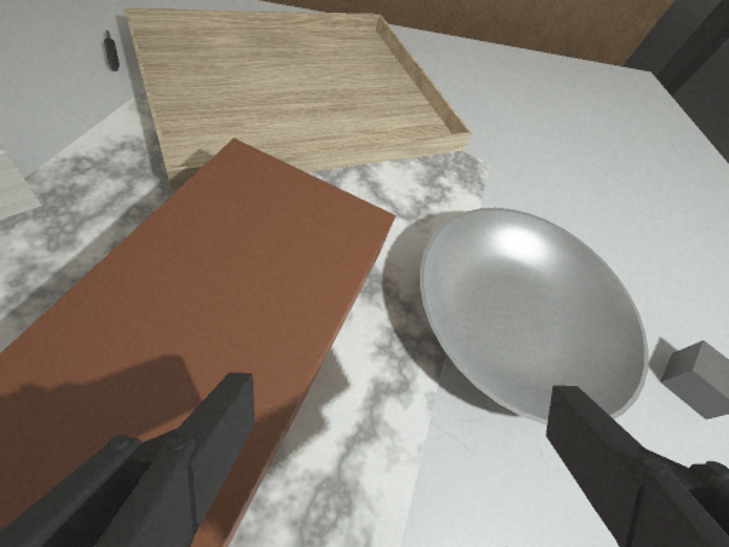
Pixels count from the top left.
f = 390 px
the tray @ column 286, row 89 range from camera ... 38.6 centimetres
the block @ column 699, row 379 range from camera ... 27.6 centimetres
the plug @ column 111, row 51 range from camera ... 35.0 centimetres
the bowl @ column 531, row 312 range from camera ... 30.2 centimetres
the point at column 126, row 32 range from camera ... 38.4 centimetres
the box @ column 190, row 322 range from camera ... 19.5 centimetres
